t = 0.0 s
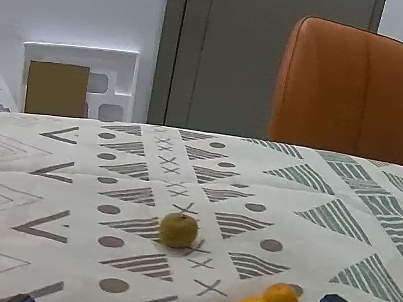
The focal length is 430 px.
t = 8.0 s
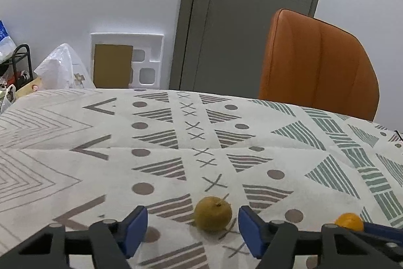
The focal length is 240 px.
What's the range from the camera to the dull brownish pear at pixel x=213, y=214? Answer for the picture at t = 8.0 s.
From where the picture was taken, the dull brownish pear at pixel x=213, y=214 is about 16.8 centimetres away.
